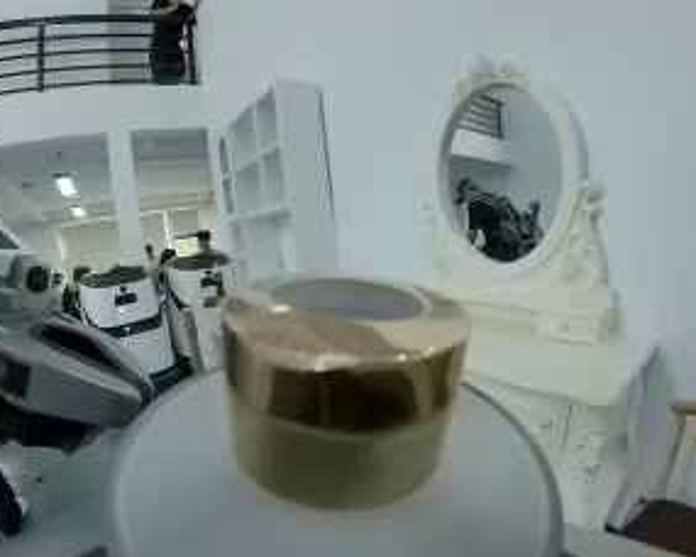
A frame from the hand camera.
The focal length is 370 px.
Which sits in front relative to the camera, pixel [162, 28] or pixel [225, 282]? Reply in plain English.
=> It's pixel [225, 282].
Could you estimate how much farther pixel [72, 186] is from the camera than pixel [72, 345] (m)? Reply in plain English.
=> 4.11 metres.
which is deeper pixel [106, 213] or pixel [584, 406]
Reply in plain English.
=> Pixel [106, 213] is more distant.
